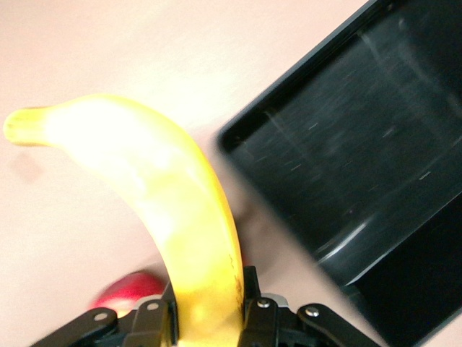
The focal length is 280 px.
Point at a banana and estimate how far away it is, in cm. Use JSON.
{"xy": [114, 136], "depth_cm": 10.2}
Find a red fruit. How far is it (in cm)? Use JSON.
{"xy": [123, 294], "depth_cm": 26.2}
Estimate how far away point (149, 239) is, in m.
0.308
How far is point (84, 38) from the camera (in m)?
0.280
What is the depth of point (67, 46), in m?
0.280
